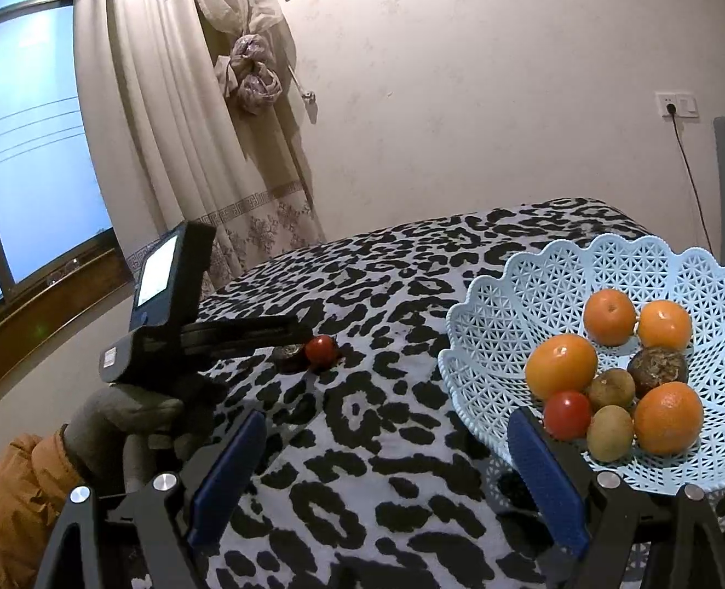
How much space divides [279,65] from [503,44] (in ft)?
2.912

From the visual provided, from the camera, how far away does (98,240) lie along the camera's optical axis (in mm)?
746

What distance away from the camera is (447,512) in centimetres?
13.6

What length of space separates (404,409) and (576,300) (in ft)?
0.503

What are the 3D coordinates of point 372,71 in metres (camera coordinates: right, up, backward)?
(0.024, 0.851, -1.078)

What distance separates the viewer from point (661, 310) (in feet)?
0.496

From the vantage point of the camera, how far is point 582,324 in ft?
0.690

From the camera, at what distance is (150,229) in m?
0.764

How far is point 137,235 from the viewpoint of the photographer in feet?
2.493

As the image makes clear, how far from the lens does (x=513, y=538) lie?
0.358ft

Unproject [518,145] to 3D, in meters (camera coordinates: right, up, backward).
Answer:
(0.524, 0.525, -0.989)

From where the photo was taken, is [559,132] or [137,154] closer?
[137,154]

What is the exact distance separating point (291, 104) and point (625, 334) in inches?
57.82

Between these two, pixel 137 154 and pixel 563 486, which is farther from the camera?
pixel 137 154

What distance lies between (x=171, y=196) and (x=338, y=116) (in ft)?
2.448

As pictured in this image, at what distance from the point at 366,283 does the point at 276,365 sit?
15.6cm

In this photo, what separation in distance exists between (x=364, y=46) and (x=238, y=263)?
0.940 meters

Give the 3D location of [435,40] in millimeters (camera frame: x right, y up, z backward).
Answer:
(239, 914, -927)

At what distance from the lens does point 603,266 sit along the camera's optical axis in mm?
213

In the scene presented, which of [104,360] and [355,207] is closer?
[104,360]

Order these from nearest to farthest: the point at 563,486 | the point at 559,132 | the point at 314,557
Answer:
the point at 563,486 < the point at 314,557 < the point at 559,132

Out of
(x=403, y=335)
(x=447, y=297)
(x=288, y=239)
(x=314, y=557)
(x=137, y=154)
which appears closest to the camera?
(x=314, y=557)

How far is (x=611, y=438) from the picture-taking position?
11.4 centimetres
